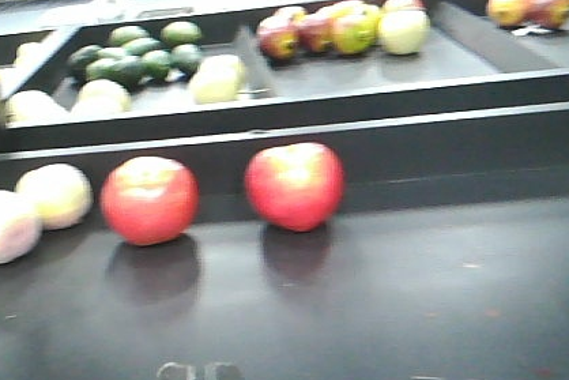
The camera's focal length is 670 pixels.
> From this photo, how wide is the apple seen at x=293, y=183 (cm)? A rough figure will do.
Approximately 10 cm.
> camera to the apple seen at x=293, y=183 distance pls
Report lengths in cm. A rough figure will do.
Roughly 68 cm from the viewpoint.
